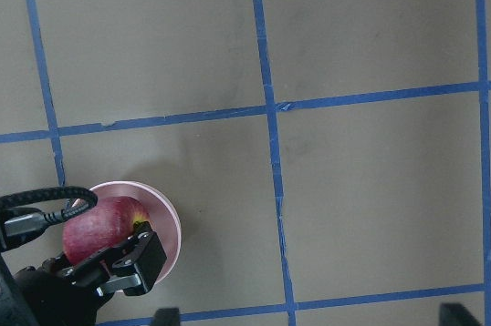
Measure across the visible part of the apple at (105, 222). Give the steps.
True size ≈ 8.1 cm
Edges: (63, 247), (139, 203)
Size in the image = sqrt((139 - 63)^2 + (247 - 203)^2) = 88 px
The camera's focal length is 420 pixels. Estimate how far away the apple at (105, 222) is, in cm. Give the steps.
Depth = focal length * true size / size in the image = 420 * 8.1 / 88 = 38.7 cm
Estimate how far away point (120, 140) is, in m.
0.472
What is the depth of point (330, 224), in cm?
48.7
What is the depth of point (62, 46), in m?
0.456
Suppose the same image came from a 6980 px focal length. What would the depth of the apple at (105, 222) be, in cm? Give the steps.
Depth = focal length * true size / size in the image = 6980 * 8.1 / 88 = 642.5 cm
